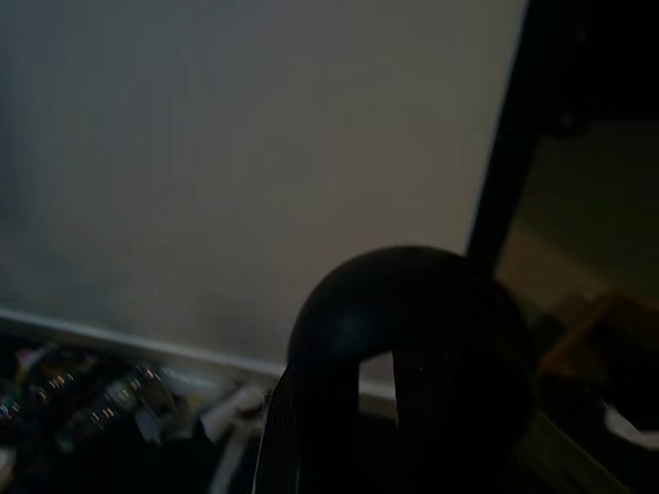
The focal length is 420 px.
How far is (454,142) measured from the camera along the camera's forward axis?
1.000 feet

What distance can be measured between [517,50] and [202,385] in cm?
62.6

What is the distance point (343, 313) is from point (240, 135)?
0.311 metres

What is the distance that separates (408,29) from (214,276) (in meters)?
0.349

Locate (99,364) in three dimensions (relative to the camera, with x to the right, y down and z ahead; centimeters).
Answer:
(-39.3, 21.1, 71.8)

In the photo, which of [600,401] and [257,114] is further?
[600,401]

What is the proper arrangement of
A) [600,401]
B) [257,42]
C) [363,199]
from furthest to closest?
[600,401] > [363,199] > [257,42]

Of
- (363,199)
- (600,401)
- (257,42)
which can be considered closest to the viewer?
(257,42)

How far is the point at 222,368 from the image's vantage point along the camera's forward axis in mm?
658

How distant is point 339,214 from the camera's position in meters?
0.383

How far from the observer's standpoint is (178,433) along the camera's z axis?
633 millimetres

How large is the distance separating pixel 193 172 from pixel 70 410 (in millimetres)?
515

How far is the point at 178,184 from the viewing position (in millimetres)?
406

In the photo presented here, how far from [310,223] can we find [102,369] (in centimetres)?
53.8

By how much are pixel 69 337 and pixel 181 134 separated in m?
0.545

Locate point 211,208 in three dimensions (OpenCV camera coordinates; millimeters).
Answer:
(-116, -34, 418)

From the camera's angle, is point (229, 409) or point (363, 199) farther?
point (229, 409)

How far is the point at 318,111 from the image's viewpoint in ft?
1.031

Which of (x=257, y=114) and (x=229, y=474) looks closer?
(x=257, y=114)

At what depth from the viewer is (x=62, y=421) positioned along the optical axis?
2.148ft

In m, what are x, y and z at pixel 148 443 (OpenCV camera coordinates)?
(-0.273, 0.307, 0.638)

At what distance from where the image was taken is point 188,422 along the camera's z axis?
64.4 cm

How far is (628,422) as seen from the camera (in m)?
0.539
